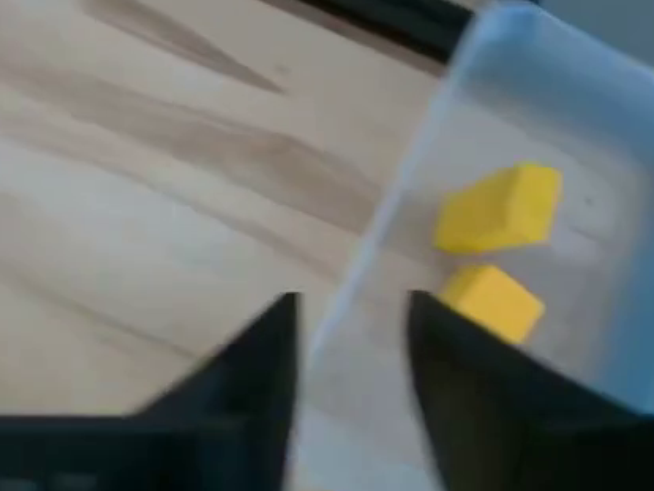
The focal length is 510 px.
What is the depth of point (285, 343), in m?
0.08
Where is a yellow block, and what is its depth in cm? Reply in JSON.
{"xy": [496, 215], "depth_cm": 19.7}
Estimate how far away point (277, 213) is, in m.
0.24
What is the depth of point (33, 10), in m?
0.24
